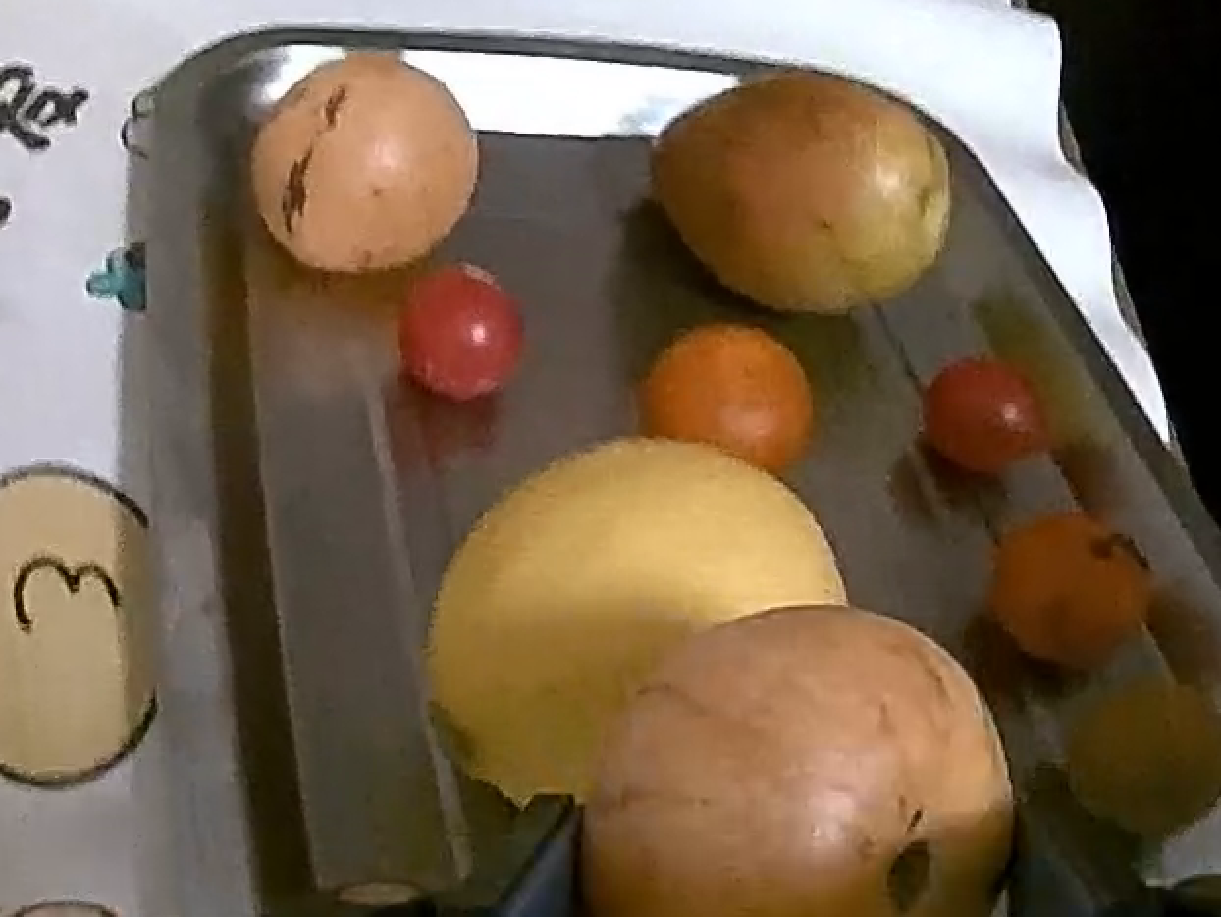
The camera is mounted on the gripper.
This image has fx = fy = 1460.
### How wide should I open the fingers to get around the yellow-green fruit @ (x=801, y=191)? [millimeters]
67 mm

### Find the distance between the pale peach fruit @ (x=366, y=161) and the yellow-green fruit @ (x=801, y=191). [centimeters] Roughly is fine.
9 cm

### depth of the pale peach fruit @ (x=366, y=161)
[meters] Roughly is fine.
0.27 m

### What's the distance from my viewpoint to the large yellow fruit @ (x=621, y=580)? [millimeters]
192 mm

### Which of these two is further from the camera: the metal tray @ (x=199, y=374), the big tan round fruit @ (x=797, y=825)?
the metal tray

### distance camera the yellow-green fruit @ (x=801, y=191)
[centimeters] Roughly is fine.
30 cm

